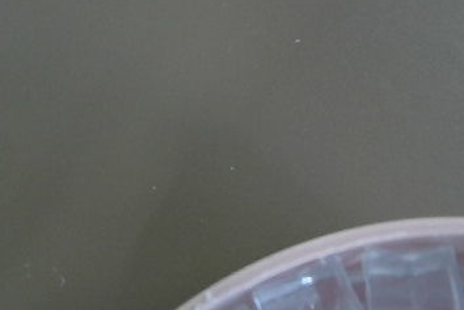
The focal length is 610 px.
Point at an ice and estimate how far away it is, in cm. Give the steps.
Location: (413, 287)
Edge pixels: (367, 303), (463, 299)
Apparent span = sqrt((463 - 367)^2 + (303 - 299)^2) = 96 px
Real span: about 2.5 cm
Distance = focal length * real span / apparent span = 610 * 2.5 / 96 = 15.9 cm
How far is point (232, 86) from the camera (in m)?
0.23
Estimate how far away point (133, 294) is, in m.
0.22
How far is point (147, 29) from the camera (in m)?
0.23
